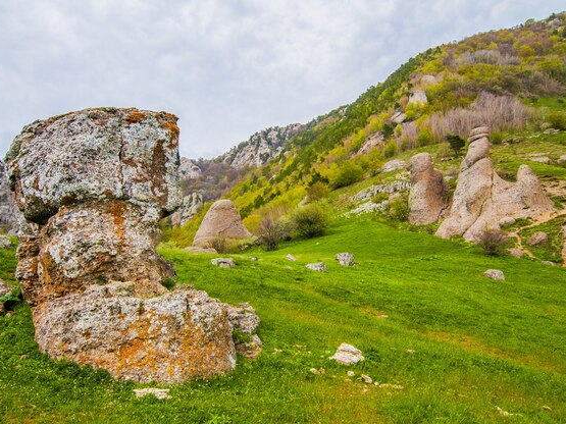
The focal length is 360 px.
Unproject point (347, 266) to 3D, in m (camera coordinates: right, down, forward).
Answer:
(5.44, 4.63, 30.53)

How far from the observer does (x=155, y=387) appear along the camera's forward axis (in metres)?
8.48

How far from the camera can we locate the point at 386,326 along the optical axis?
16.4m

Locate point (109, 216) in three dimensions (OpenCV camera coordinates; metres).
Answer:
(-5.83, 0.16, 12.27)

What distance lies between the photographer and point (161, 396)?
8014 millimetres

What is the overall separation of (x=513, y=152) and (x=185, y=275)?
6182 centimetres

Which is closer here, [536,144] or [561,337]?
[561,337]

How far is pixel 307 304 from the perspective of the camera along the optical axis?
18.6 meters

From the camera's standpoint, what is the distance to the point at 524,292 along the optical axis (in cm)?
2519

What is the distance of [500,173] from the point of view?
4830 cm

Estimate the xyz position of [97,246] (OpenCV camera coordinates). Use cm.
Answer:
(-590, 109, 1160)

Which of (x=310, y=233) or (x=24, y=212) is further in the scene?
(x=310, y=233)

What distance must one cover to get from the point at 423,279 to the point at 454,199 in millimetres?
23875

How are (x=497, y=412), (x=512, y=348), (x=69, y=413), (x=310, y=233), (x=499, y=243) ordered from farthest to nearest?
(x=310, y=233), (x=499, y=243), (x=512, y=348), (x=497, y=412), (x=69, y=413)

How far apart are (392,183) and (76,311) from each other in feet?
200

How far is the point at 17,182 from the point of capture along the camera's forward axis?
1284 cm

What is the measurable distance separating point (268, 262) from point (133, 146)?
58.7 ft

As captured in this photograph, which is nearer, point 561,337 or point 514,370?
point 514,370

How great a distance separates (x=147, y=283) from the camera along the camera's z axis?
1207 cm

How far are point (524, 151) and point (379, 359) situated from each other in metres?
62.9

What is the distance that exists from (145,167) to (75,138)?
2425 millimetres

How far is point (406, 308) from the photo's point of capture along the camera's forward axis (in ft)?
64.2

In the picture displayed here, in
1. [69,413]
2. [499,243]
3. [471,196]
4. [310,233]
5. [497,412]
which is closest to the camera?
[69,413]
